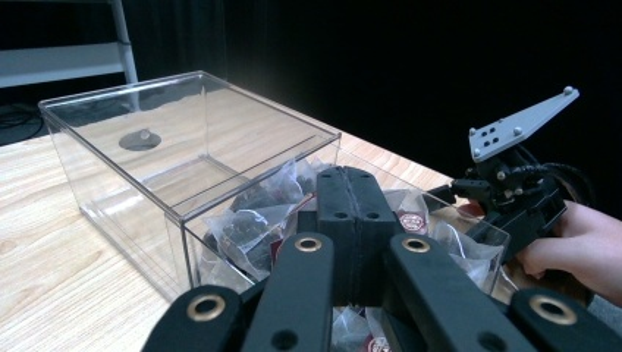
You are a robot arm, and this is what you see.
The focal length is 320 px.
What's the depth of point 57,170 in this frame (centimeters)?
About 35.1 centimeters from the camera.
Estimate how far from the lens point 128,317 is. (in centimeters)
Around 22.9 centimeters.
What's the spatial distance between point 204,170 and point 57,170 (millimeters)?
Looks like 157 millimeters.
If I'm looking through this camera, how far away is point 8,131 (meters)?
Somewhere near 1.459 meters.
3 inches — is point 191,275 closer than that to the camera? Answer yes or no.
no
